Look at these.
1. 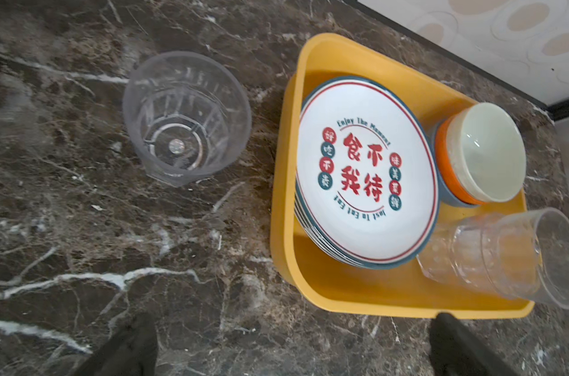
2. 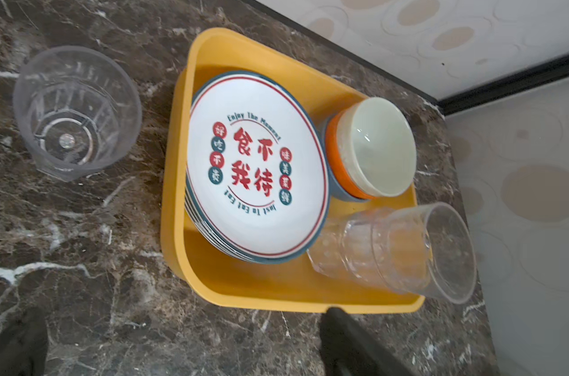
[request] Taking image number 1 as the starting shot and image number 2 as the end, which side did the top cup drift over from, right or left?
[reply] right
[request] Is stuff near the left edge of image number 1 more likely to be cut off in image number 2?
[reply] yes
